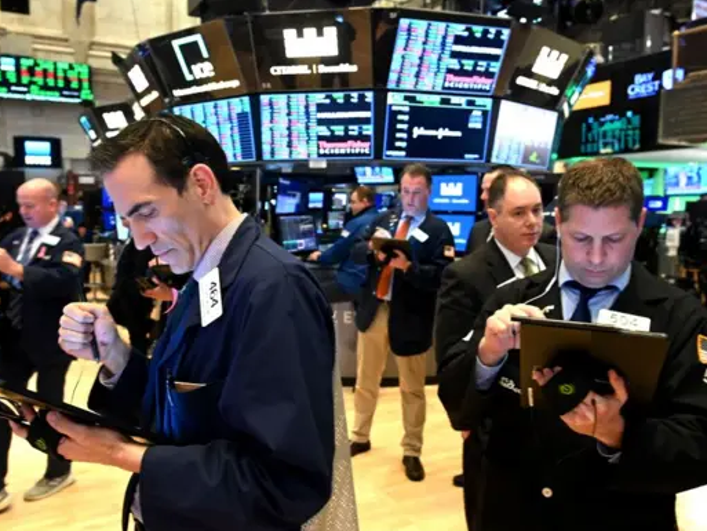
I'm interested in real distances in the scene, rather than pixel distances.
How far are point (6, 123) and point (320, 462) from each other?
1869 cm

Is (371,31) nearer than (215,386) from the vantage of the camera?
No

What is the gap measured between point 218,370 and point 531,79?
18.8ft

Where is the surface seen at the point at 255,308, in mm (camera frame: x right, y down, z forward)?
(-168, 73, 1078)

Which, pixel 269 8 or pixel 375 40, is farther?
pixel 269 8

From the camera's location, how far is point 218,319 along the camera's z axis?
113 cm

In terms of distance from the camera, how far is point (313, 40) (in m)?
5.51

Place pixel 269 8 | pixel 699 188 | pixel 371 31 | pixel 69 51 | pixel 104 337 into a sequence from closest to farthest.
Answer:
pixel 104 337, pixel 371 31, pixel 269 8, pixel 699 188, pixel 69 51

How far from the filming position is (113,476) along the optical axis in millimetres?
4007

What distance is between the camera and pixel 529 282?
1.70 meters

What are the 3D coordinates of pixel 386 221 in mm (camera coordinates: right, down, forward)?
(245, -328, 4690)

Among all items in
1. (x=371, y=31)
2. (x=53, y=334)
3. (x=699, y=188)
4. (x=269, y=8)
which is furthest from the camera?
(x=699, y=188)

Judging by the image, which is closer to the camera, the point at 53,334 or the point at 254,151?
the point at 53,334

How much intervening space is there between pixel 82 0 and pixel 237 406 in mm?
14050

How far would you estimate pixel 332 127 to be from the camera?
590 centimetres

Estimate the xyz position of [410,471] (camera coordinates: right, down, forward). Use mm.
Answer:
(358, 1305, 3999)

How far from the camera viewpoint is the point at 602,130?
1302 centimetres

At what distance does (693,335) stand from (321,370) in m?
0.84

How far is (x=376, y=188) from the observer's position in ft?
26.3

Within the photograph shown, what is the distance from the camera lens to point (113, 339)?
1.48m

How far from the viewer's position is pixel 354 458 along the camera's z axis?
14.0 ft

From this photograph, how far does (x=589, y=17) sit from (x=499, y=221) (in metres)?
5.84

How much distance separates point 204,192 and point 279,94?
191 inches
